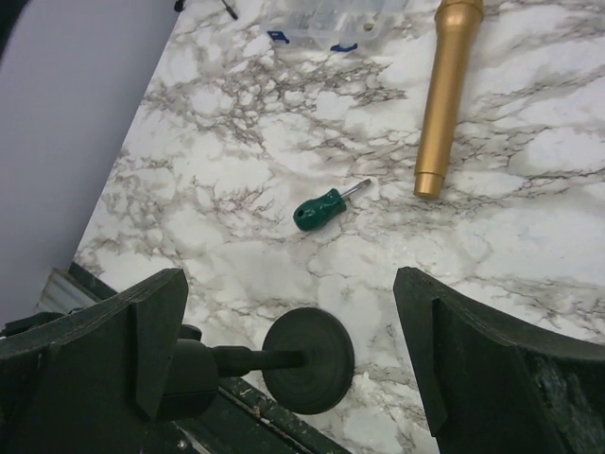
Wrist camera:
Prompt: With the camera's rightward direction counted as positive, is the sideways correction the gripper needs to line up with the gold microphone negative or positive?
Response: Positive.

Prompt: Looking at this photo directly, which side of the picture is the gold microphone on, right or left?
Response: Right.

